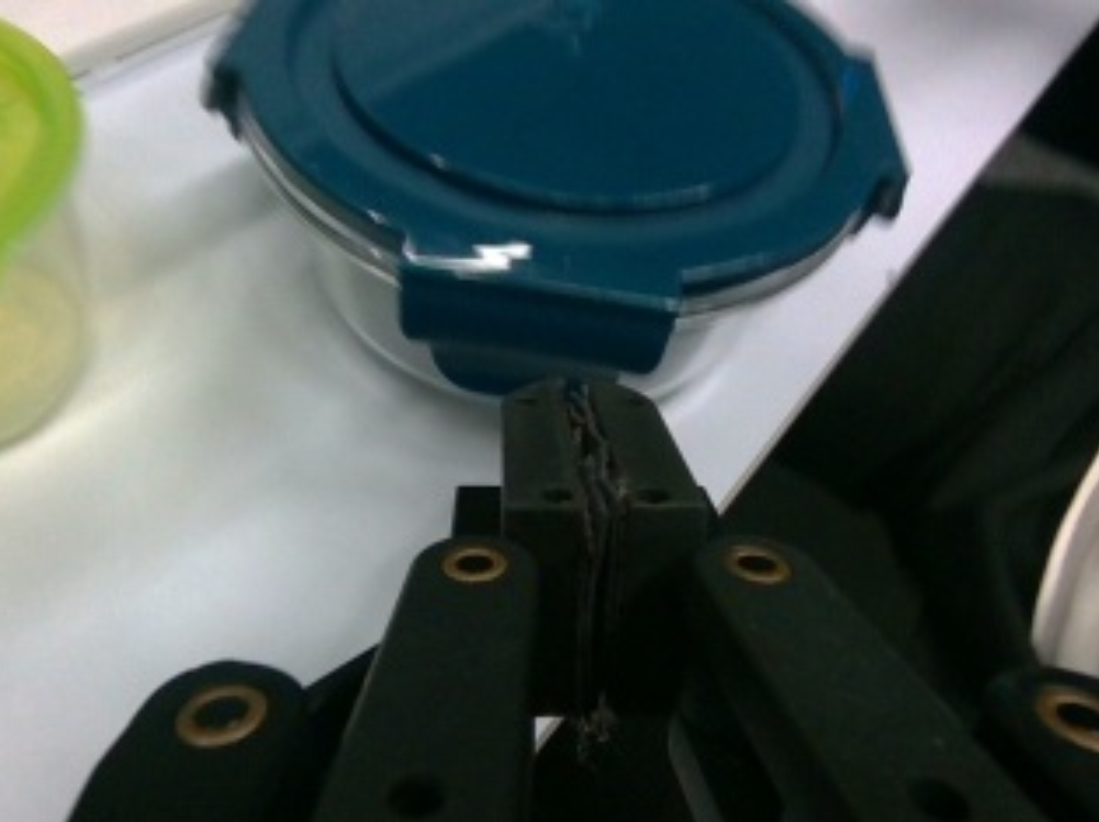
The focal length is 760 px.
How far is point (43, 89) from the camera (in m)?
0.160
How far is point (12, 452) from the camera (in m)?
0.178
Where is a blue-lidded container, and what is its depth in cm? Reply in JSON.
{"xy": [554, 176], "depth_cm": 15.0}
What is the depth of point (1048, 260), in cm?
31.1
